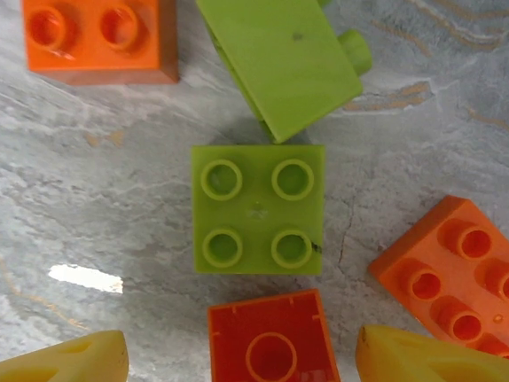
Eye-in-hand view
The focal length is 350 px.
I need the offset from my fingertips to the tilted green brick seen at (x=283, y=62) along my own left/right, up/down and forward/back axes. That's 0.7 centimetres right, 7.0 centimetres up and 0.2 centimetres forward.
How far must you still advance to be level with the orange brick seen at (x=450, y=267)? About 0.8 centimetres, forward only.
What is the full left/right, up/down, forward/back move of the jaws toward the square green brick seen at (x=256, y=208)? Looks like 0.3 centimetres right, 3.8 centimetres up and 0.5 centimetres forward.
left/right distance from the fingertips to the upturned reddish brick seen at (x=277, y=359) It comes to 0.9 centimetres right.
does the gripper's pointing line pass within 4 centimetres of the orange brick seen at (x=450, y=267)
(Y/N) N.
